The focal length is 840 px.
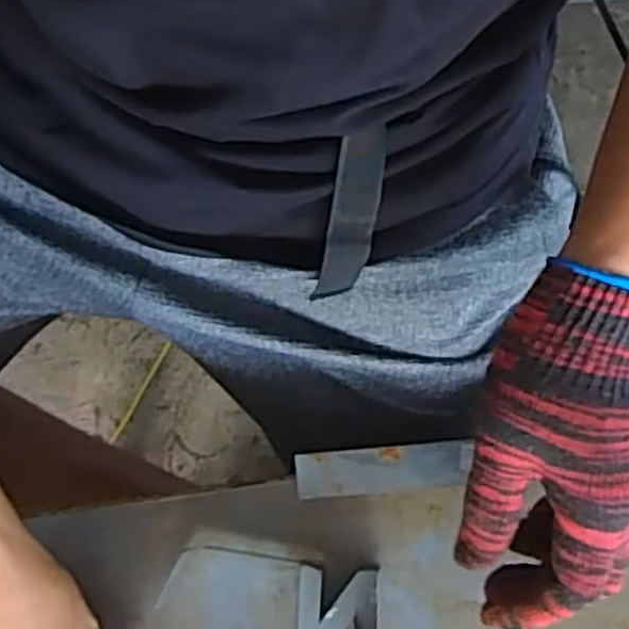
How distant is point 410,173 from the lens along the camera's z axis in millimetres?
435

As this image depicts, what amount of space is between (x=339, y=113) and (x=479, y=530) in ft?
0.657

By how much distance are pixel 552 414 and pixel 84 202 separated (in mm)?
282

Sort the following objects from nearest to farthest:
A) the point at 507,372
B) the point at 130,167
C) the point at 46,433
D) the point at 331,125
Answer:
the point at 507,372 → the point at 331,125 → the point at 130,167 → the point at 46,433

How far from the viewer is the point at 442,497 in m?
0.480

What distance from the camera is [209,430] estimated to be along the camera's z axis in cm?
126.8

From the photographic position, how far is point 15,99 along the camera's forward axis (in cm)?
46.7

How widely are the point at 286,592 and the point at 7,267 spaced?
0.254m

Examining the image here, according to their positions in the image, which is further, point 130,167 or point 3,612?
point 130,167

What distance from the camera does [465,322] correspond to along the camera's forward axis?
1.628ft

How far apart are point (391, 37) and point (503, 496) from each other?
0.195 m

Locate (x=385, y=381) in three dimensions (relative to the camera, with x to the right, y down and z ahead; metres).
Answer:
(0.044, 0.041, 0.513)

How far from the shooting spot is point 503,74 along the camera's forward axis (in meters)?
0.432

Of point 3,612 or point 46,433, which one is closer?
point 3,612

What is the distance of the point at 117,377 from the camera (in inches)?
51.57

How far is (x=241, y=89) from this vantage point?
367mm

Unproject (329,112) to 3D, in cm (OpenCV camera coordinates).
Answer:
(0.8, -9.4, 39.4)

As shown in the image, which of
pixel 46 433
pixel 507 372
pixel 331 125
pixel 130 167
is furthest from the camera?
pixel 46 433

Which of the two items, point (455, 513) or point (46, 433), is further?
point (46, 433)

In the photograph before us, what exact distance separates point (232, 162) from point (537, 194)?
0.172m

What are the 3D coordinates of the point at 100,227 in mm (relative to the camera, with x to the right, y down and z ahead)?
(-118, -49, 484)

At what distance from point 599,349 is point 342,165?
0.525ft

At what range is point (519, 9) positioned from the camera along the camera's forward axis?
1.316 ft
